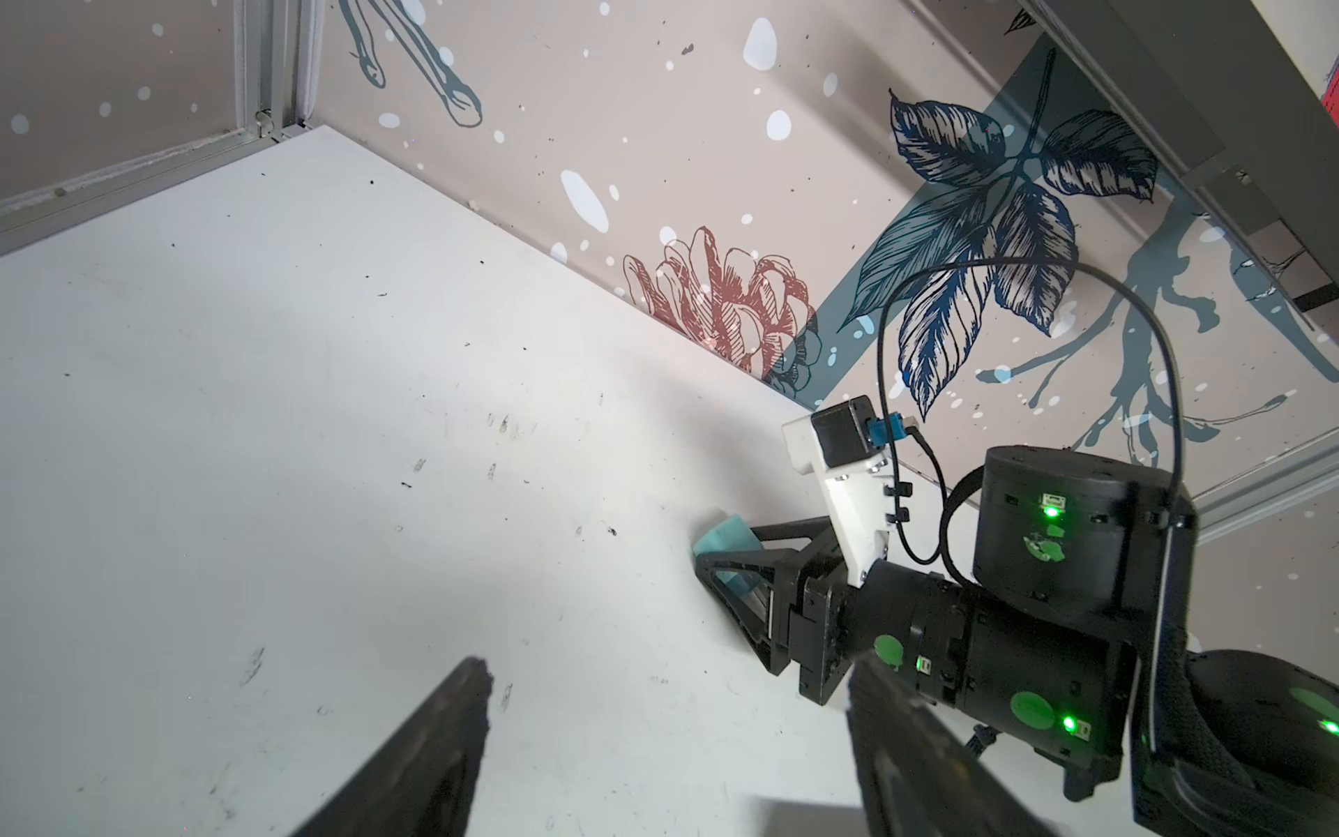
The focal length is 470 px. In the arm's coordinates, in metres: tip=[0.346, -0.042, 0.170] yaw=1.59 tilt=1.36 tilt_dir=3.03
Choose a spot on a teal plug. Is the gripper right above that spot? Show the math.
Teal plug: at (724, 538)
Spot straight below the gripper: (447, 832)
Gap right in the picture ~ 0.128 m
Gap up in the picture ~ 0.153 m
Picture right, in the arm's axes = (cos(yaw), sin(yaw)) = (cos(1.59), sin(1.59)) = (-0.019, 1.000)
Picture up, in the arm's axes = (-sin(yaw), cos(yaw)) = (-1.000, -0.019)
Move = gap right * picture right + gap up * picture up = 0.128 * (-0.019, 1.000) + 0.153 * (-1.000, -0.019) = (-0.155, 0.125) m
New position = tip + move = (0.346, -0.042) + (-0.155, 0.125) = (0.191, 0.083) m
Length of the move = sqrt((-0.155)**2 + 0.125**2) = 0.199 m
Lined up (within 0.02 m)? 0.199 >= 0.02, so no
